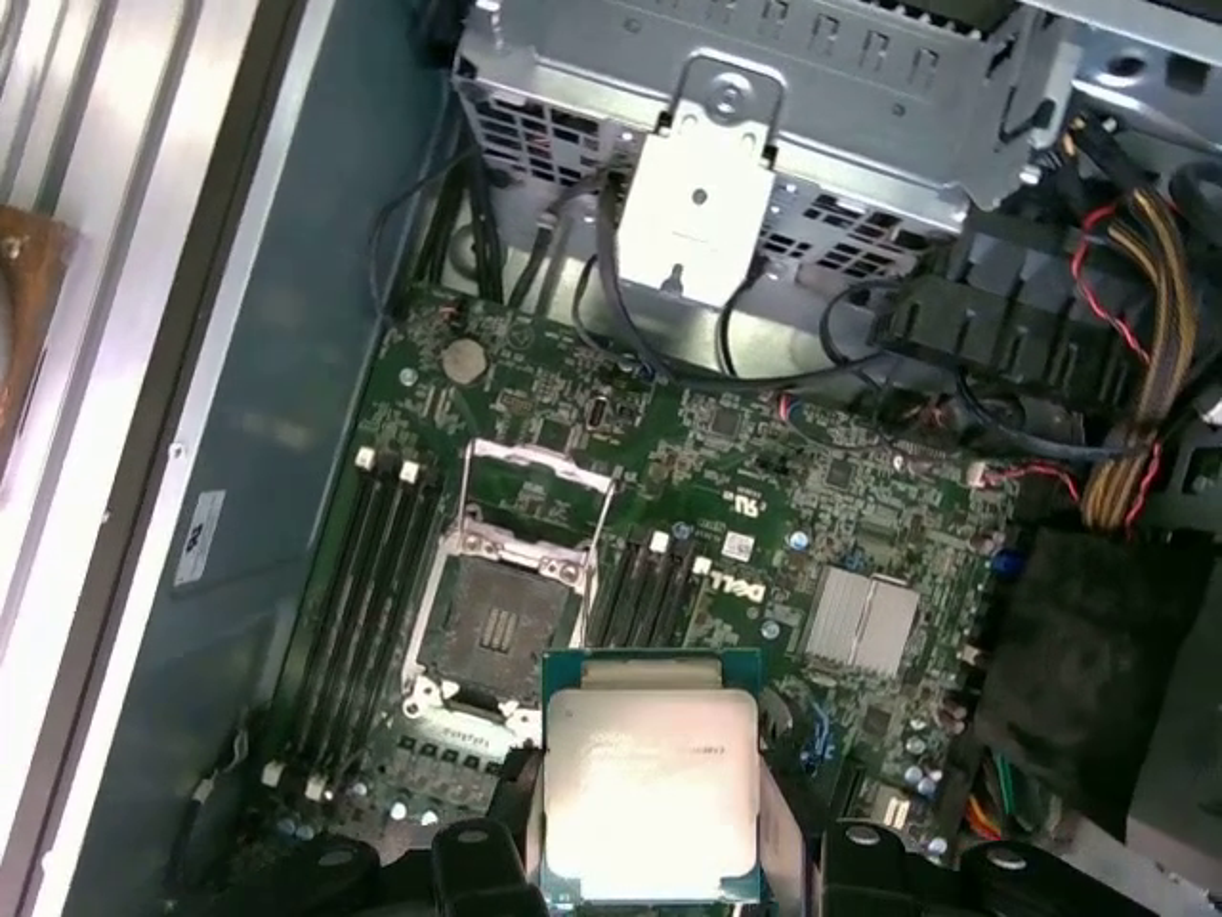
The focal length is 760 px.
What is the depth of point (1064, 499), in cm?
32.4
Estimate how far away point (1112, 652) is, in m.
0.266
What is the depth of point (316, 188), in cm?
23.2
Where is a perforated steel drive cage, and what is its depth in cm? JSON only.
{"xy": [821, 113], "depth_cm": 26.9}
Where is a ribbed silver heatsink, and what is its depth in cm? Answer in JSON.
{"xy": [862, 619], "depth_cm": 34.6}
